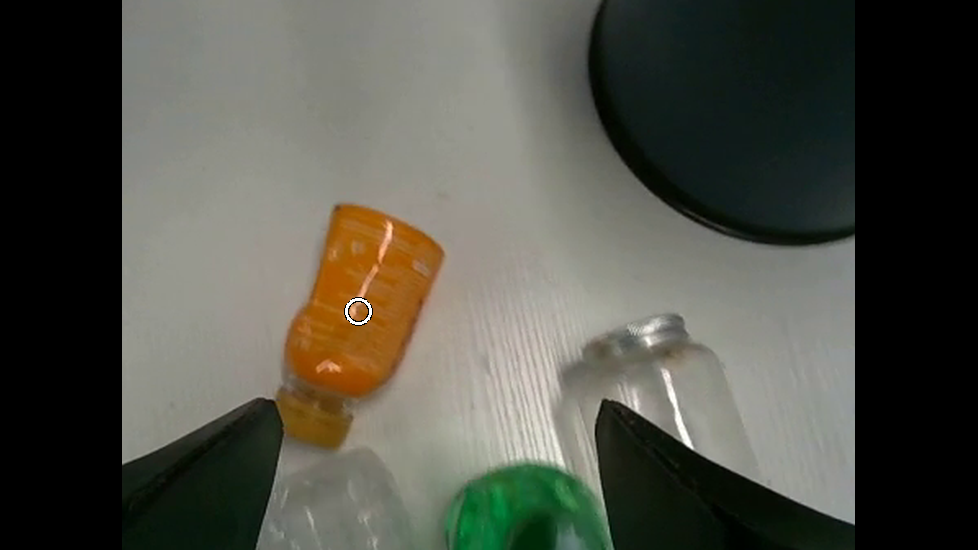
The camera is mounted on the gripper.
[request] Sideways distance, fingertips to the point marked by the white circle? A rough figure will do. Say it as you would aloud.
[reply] forty-five millimetres left
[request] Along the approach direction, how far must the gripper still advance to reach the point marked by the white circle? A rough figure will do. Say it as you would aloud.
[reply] one hundred twenty-four millimetres
